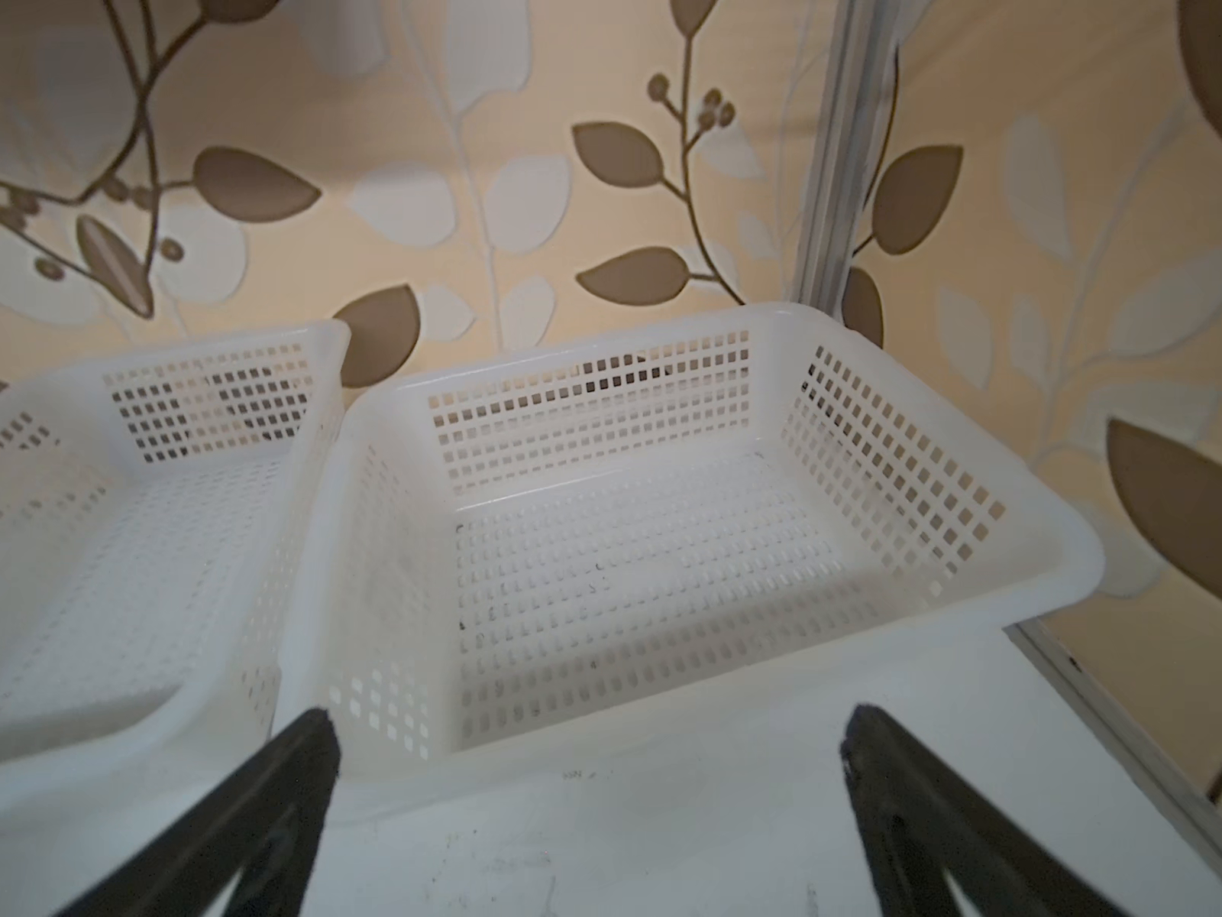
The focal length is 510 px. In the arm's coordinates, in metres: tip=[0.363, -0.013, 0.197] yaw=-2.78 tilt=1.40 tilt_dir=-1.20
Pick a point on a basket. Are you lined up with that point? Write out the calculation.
Basket: pixel (622, 526)
Spot straight below the gripper: below the picture
Gap right in the picture ≈ 0.017 m
Gap up in the picture ≈ 0.224 m
Picture right, in the arm's axes = (cos(yaw), sin(yaw)) = (cos(-2.78), sin(-2.78)) = (-0.935, -0.354)
Picture up, in the arm's axes = (-sin(yaw), cos(yaw)) = (0.354, -0.935)
Move = gap right · picture right + gap up · picture up = 0.017 · (-0.935, -0.354) + 0.224 · (0.354, -0.935) = (0.063, -0.215) m
Target = tip + move = (0.363, -0.013) + (0.063, -0.215) = (0.426, -0.228) m
Distance to move = √(0.063² + (-0.215)²) = 0.224 m
Lined up (within 0.02 m)? 0.224 ≥ 0.02, so no
